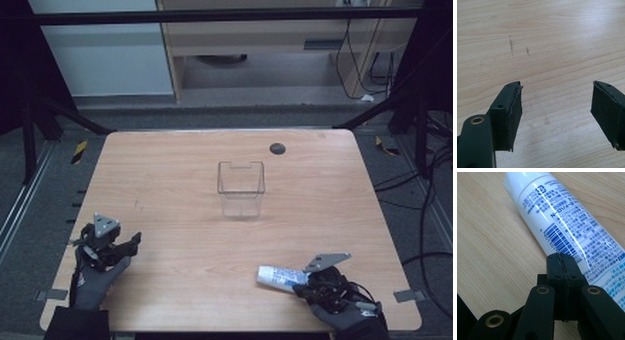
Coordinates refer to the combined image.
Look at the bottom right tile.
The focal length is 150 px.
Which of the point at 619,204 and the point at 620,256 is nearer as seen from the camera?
the point at 620,256

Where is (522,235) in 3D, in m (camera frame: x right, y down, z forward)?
(-0.017, -0.019, 0.142)

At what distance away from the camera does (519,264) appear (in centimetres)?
13.4

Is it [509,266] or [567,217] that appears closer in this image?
[567,217]

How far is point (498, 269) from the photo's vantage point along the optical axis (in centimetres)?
13.7

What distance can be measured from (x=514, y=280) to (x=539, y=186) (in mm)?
79

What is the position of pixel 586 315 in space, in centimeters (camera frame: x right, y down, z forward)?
(2.0, 2.6, 6.7)

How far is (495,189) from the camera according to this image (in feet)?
0.534

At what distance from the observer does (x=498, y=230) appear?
14.8cm

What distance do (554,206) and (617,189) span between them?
0.071 meters

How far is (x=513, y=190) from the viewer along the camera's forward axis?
0.417 feet

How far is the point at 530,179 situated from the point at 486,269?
0.085m

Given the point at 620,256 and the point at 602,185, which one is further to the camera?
the point at 602,185

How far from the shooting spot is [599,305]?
58mm

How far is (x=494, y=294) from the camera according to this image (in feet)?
0.429

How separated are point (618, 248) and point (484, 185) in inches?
5.90

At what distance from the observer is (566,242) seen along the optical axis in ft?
0.346

